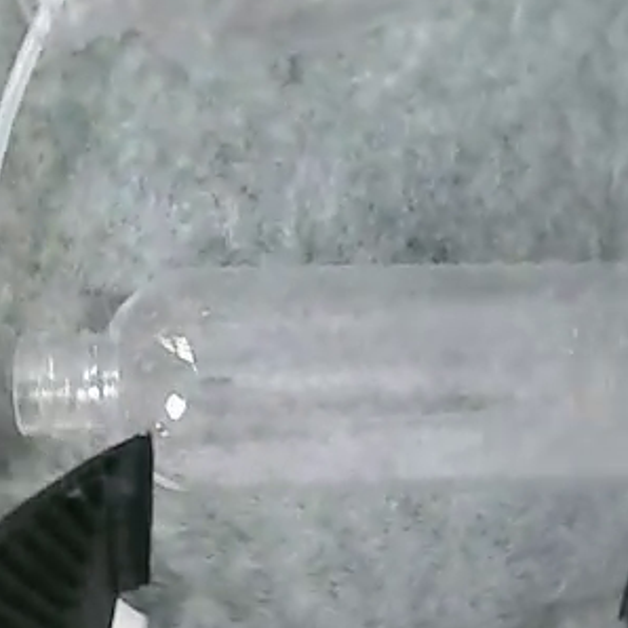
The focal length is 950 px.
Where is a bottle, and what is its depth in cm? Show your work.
Position in the image: (500, 371)
Edges: (341, 266), (345, 479)
Size in the image = sqrt((345 - 341)^2 + (479 - 266)^2) = 213 px
True size: about 4.6 cm
Depth = focal length * true size / size in the image = 950 * 4.6 / 213 = 20.5 cm
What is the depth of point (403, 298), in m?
0.192
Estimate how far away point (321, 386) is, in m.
0.195
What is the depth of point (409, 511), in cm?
20.4
